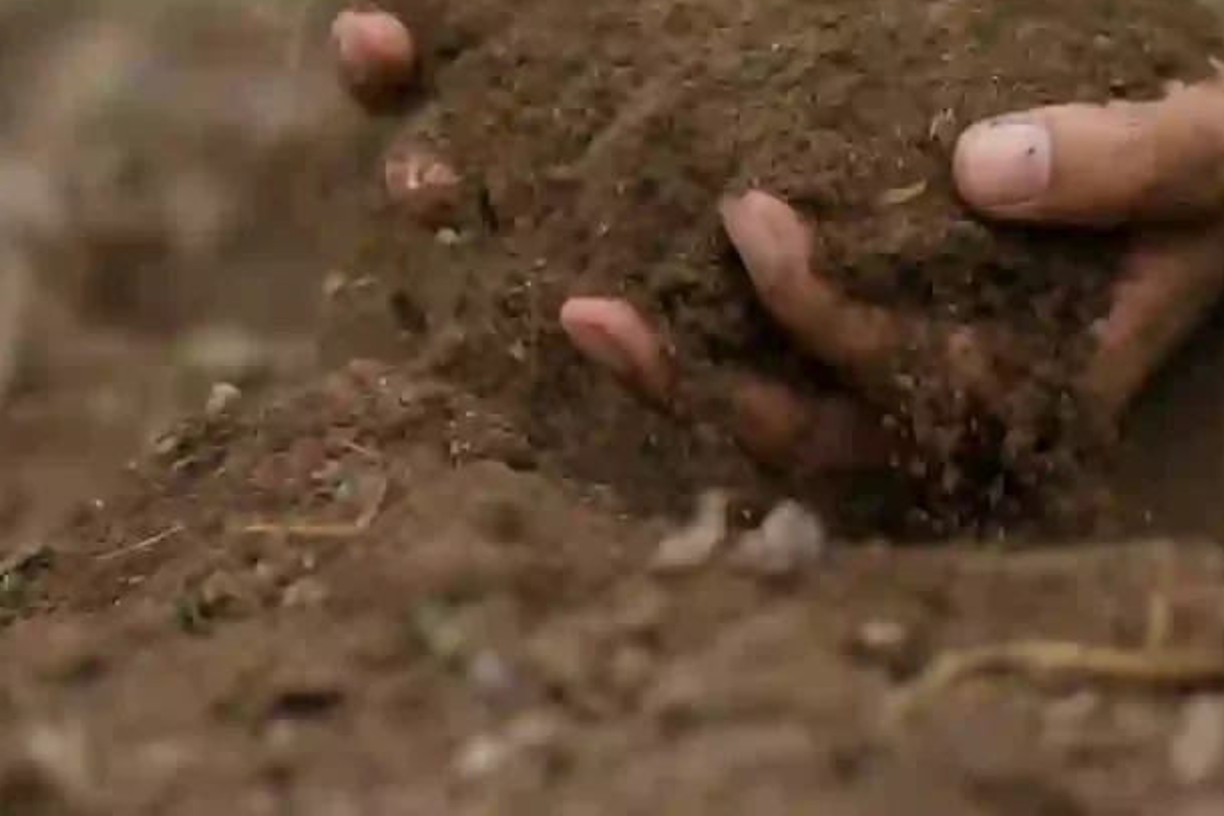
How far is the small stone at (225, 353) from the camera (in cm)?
142.7
